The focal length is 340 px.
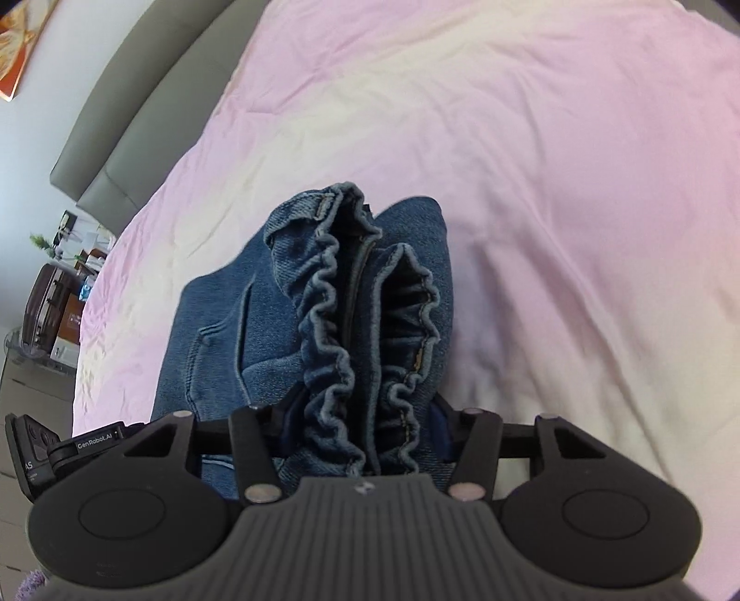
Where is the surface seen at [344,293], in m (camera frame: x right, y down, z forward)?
(-0.009, -0.006, 0.119)

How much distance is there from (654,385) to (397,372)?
0.134 m

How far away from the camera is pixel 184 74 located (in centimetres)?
69.4

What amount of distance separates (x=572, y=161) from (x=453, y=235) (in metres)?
0.106

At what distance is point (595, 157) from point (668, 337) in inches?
5.29

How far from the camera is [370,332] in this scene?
0.114 m

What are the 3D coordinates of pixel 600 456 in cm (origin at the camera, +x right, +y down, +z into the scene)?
(5.5, 3.5, 6.4)

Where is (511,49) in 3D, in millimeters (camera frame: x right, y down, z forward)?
(149, -278, 266)

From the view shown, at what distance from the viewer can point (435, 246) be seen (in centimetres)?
17.0

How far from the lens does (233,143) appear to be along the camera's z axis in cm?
55.9

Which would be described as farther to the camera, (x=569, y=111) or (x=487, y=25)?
(x=487, y=25)

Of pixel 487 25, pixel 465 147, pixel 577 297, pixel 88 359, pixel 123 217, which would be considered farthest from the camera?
pixel 123 217

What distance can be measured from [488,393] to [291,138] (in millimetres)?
422

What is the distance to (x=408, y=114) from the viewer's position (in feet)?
1.027

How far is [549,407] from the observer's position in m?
0.156

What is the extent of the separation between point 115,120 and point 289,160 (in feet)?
3.042

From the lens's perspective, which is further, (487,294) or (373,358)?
(487,294)

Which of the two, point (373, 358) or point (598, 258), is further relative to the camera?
point (598, 258)

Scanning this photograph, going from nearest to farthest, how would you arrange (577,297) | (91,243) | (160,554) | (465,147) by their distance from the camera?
(160,554)
(577,297)
(465,147)
(91,243)

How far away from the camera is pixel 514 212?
210 millimetres

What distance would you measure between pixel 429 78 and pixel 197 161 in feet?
1.849

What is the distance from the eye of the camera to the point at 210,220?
49.6 cm

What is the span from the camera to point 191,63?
673 millimetres
